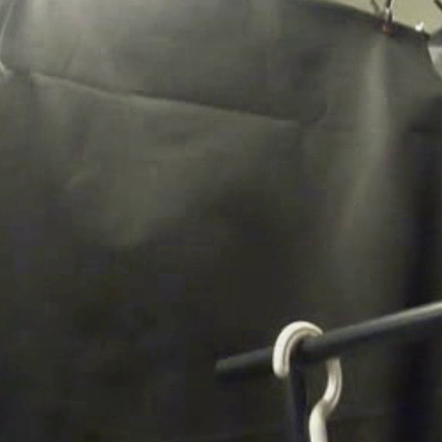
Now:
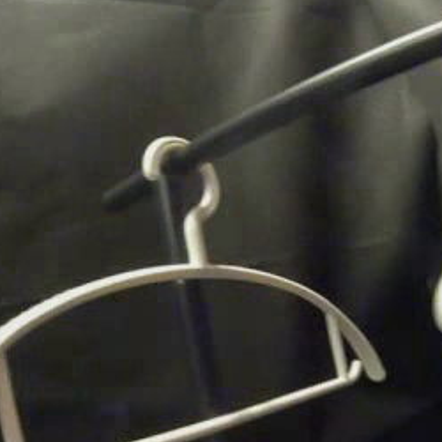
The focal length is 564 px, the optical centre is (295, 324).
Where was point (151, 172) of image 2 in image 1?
[279, 362]
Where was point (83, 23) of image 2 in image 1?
[185, 136]
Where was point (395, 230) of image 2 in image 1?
out of view
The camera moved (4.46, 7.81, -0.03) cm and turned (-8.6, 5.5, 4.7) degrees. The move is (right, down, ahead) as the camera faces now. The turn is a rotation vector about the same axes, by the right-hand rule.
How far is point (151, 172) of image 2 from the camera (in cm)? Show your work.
Same point in image 1: (279, 362)
Lens distortion: too large to triangulate
Estimated depth: about 30.9 cm
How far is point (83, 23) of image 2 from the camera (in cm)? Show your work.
Same point in image 1: (185, 136)
Lens distortion: too large to triangulate
Estimated depth: about 48.7 cm
